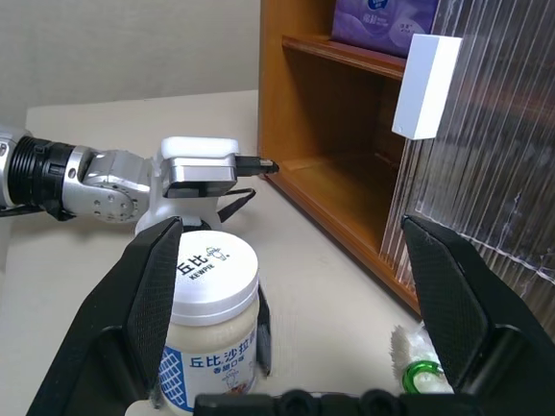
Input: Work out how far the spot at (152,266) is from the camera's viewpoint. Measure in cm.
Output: approx. 8.2 cm
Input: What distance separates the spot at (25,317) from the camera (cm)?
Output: approx. 24.9 cm
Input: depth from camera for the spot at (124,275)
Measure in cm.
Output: approx. 7.8 cm
